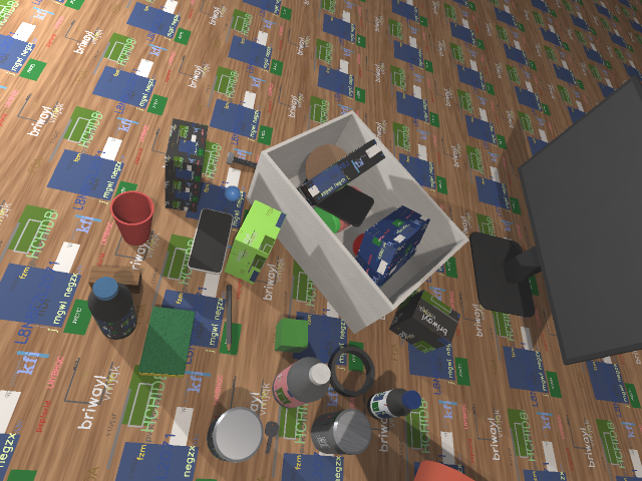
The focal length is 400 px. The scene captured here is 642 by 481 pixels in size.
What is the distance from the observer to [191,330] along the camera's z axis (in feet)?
2.273

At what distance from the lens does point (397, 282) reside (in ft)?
3.021

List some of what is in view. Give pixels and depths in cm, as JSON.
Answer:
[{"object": "box", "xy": [425, 322], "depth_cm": 78.3}, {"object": "cube", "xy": [291, 336], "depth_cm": 73.0}, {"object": "sponge", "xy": [167, 343], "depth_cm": 67.1}]

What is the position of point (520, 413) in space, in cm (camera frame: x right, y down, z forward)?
(44.2, 38.4, 87.7)

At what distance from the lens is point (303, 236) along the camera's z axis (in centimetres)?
78.7

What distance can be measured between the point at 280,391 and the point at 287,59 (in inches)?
35.88

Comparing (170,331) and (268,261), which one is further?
(268,261)

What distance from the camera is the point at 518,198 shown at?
120.9 cm

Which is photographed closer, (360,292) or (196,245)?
(360,292)

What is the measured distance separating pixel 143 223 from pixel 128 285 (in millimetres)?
109

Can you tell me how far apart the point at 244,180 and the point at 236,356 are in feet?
1.293

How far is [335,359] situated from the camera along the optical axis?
76.6 centimetres

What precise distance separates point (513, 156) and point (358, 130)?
0.682 m

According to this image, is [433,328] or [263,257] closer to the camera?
[263,257]

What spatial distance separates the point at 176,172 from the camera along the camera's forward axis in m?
0.710

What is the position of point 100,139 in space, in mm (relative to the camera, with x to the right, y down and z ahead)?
(-465, -213, 835)

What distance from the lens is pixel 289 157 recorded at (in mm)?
842

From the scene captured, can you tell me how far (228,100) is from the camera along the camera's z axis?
3.279 feet
